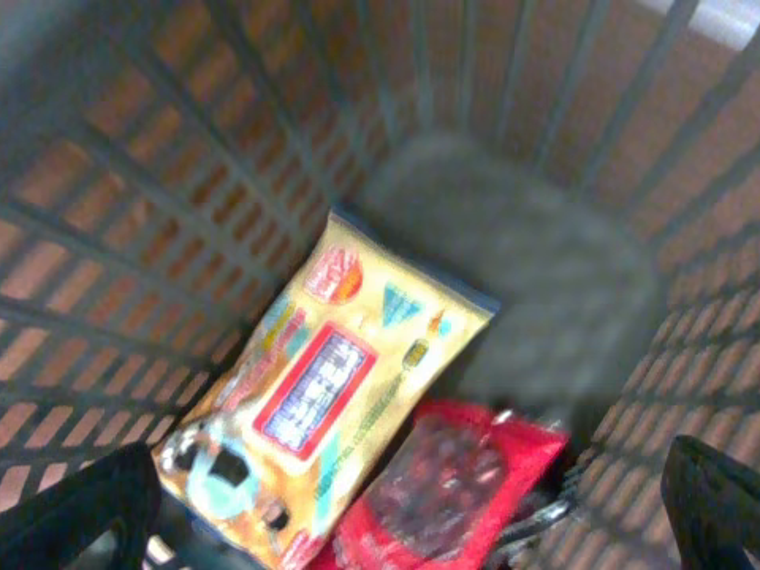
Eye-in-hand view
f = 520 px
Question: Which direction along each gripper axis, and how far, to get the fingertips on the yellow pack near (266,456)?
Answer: 0.093 m to the left; 0.166 m down; 0.171 m forward.

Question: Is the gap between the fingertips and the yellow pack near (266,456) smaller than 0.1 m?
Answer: No.

